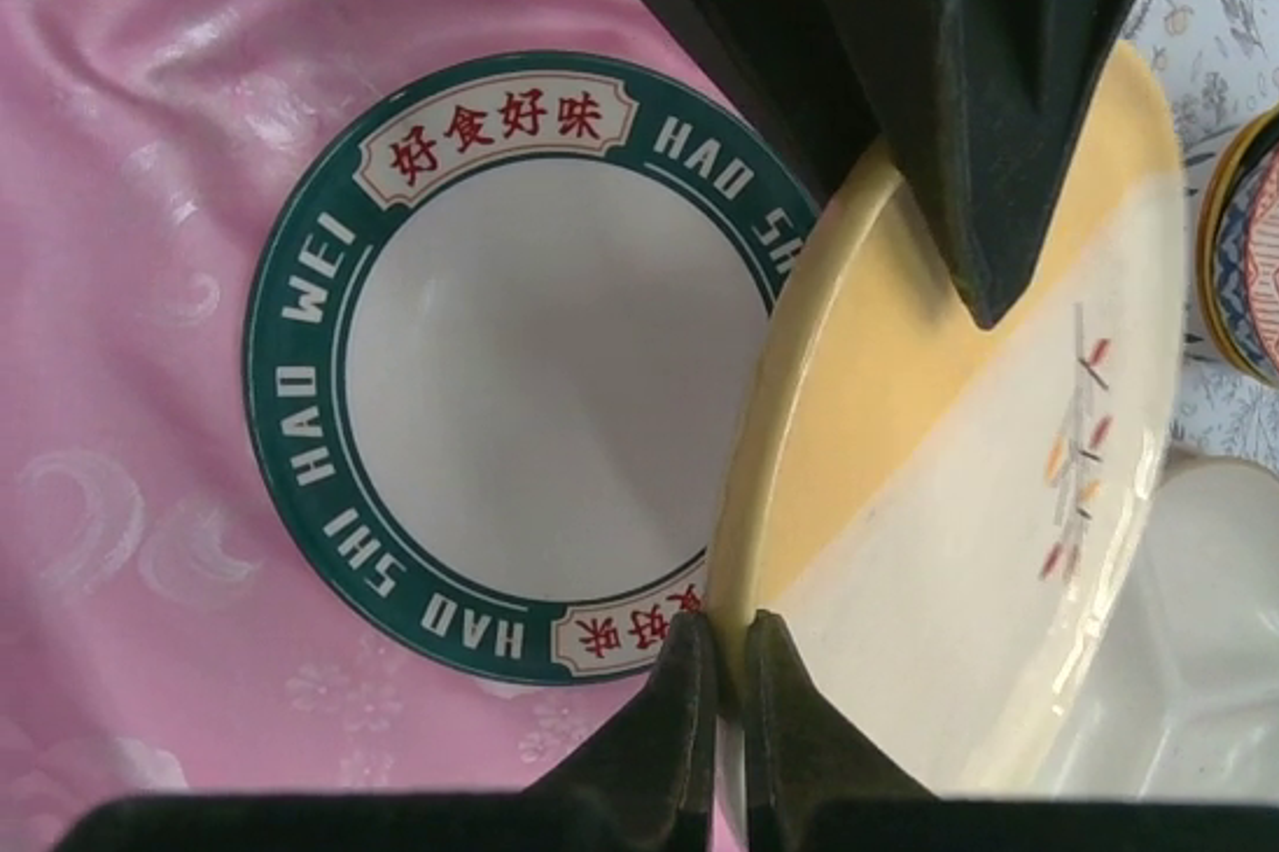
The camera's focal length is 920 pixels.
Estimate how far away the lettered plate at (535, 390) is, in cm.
28.1
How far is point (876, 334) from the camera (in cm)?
15.3
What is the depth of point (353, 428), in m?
0.277
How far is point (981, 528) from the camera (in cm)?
20.6
